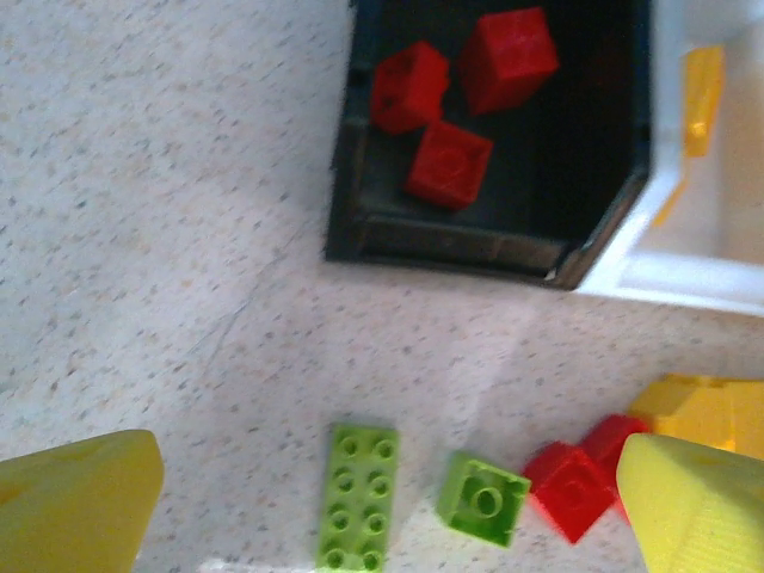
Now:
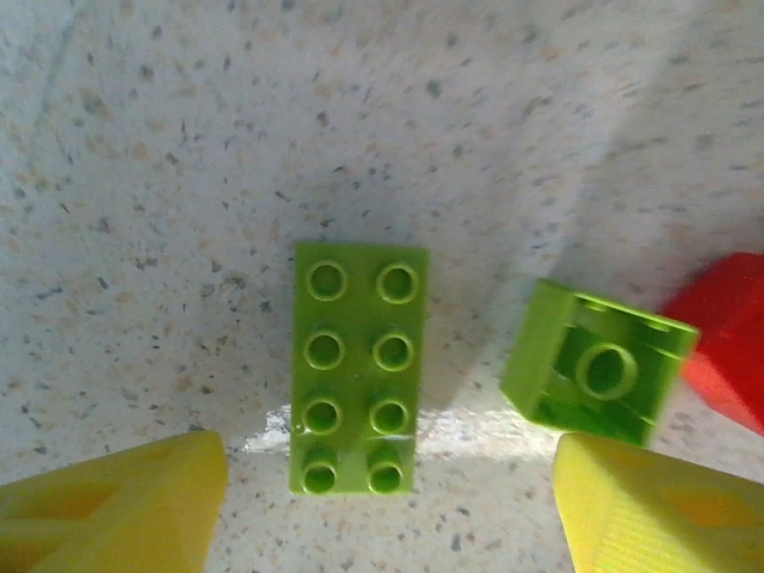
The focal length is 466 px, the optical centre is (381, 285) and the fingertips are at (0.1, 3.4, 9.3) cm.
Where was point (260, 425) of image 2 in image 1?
[300, 527]
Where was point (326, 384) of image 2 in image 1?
[343, 503]
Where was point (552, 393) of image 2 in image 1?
[461, 514]
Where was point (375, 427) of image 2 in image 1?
[367, 530]
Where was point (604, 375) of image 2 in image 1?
[486, 504]
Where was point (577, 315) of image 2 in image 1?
[471, 472]
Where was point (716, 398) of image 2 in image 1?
[546, 520]
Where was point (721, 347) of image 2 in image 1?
[545, 492]
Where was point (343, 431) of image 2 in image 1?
[350, 531]
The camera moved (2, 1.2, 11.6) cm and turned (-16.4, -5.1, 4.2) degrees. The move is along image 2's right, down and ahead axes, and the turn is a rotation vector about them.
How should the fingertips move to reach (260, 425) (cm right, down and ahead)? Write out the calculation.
Match in image 1: (300, 527)
Lens distortion: small
Without the rotation = (300, 527) rotated by (16.4, 5.1, -4.2) degrees = (360, 378)
Disparity in x = 360 - 260 = 100 px
Pixels from centre = 360 - 381 = -21 px
Depth = (focal length * move right - pixels from centre * move ahead) / disparity = (466 * 2 - (-21) * 11.6) / 100 = (932 - (-243.6)) / 100 = 1175.6 / 100 = 11.8 cm
Right of the camera = (x - centre x) * depth / focal length = (260 - 381) * 11.8 / 466 = -3.1 cm
Down from the camera = (y - centre y) * depth / focal length = (425 - 285) * 11.8 / 466 = 3.5 cm
Offset = (right, down, depth) - fingertips = (-3.1, 3.5, 11.8) - (0.1, 3.4, 9.3) = (-3.2, 0.1, 2.5) cm
Between the fingers? no
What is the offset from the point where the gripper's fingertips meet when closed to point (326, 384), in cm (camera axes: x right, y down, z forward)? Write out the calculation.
Match in image 1: (343, 503)
Lens distortion: small
Without the rotation = (343, 503) rotated by (16.4, 5.1, -4.2) degrees = (396, 356)
Disparity in x = 396 - 326 = 70 px
Pixels from centre = 396 - 381 = 15 px
Depth = (focal length * move right - pixels from centre * move ahead) / disparity = (466 * 2 - 15 * 11.6) / 70 = (932 - 174) / 70 = 758 / 70 = 10.8 cm
Right of the camera = (x - centre x) * depth / focal length = (326 - 381) * 10.8 / 466 = -1.3 cm
Down from the camera = (y - centre y) * depth / focal length = (384 - 285) * 10.8 / 466 = 2.3 cm
Offset = (right, down, depth) - fingertips = (-1.3, 2.3, 10.8) - (0.1, 3.4, 9.3) = (-1.4, -1.1, 1.5) cm
Between the fingers? no
